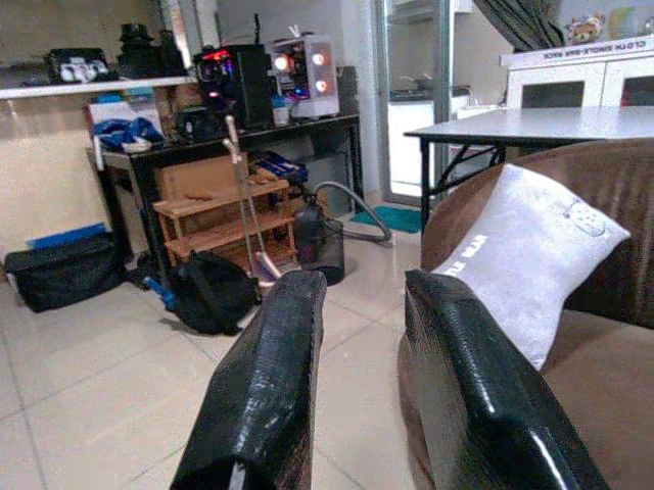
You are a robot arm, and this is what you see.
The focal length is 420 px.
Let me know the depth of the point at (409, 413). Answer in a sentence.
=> The point at (409, 413) has a depth from the camera of 32.2 in.
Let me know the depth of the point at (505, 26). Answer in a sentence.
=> The point at (505, 26) has a depth from the camera of 74.2 in.
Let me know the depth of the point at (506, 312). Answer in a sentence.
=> The point at (506, 312) has a depth from the camera of 27.9 in.
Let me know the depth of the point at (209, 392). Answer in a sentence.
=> The point at (209, 392) has a depth from the camera of 2.5 in.
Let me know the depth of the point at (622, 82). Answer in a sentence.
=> The point at (622, 82) has a depth from the camera of 57.6 in.
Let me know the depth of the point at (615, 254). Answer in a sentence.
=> The point at (615, 254) has a depth from the camera of 34.0 in.
